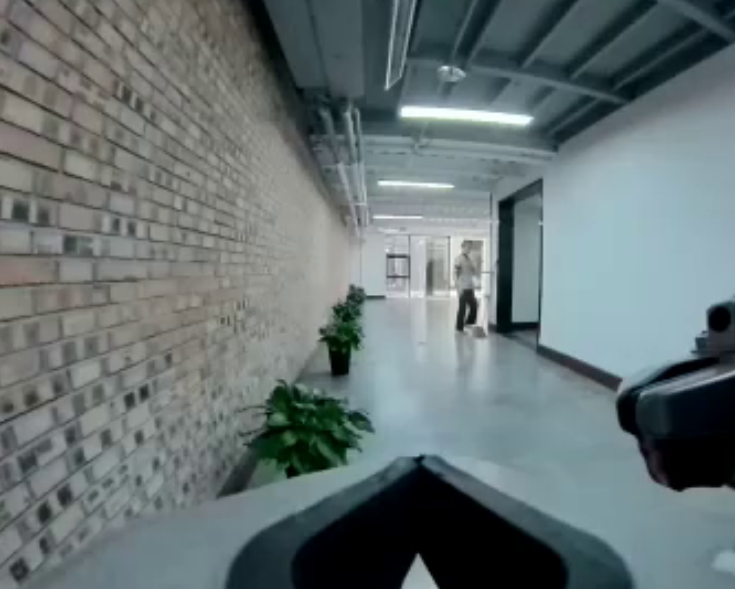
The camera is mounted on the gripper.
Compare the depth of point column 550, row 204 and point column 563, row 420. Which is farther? Point column 550, row 204.
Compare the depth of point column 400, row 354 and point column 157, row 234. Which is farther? Point column 400, row 354.
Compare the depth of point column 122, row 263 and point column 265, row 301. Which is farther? Point column 265, row 301.
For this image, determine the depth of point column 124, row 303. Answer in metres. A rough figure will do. 0.9 meters.
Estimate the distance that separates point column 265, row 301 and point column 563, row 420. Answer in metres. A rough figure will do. 2.5 meters.
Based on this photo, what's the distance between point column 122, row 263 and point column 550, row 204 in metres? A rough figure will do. 4.5 meters.
